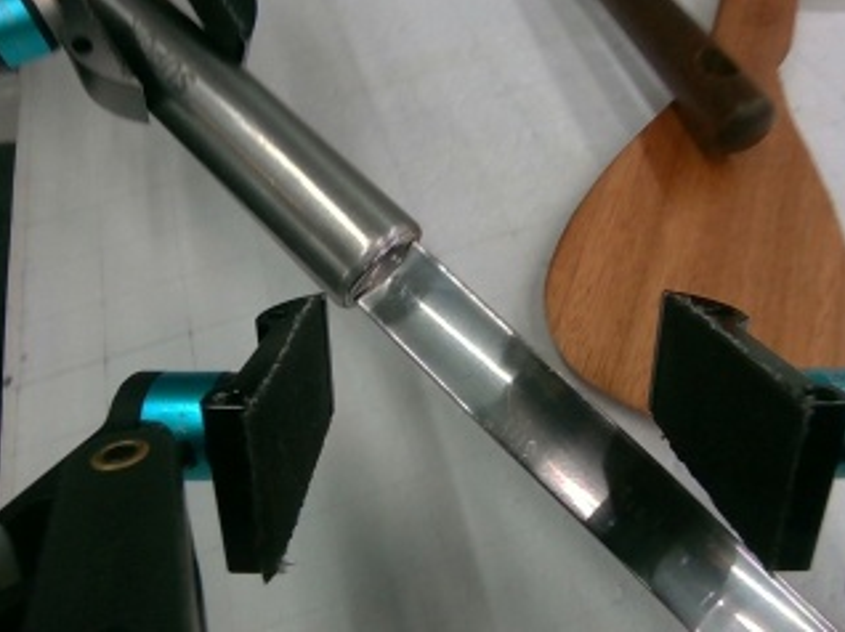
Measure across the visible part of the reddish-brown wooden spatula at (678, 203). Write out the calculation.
Real size ≈ 7.2 cm
Edge pixels: (566, 227), (816, 175)
Size in the image = √((816 - 566)² + (227 - 175)²) = 255 px
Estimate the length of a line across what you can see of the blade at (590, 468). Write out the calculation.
Real size ≈ 1.4 cm
Edge pixels: (561, 500), (623, 434)
Size in the image = √((623 - 561)² + (500 - 434)²) = 91 px
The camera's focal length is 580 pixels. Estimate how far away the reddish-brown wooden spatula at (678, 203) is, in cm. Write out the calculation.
Distance from the camera = focal length × real size / size in the image = 580 × 7.2 / 255 = 16.4 cm
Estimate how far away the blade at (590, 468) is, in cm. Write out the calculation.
Distance from the camera = focal length × real size / size in the image = 580 × 1.4 / 91 = 8.9 cm
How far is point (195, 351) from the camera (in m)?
0.156
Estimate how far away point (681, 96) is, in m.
0.167
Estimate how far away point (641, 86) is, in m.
0.199
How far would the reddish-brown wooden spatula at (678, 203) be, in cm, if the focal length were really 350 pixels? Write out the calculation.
Distance from the camera = focal length × real size / size in the image = 350 × 7.2 / 255 = 9.9 cm
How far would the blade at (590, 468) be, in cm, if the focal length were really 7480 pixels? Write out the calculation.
Distance from the camera = focal length × real size / size in the image = 7480 × 1.4 / 91 = 115.1 cm
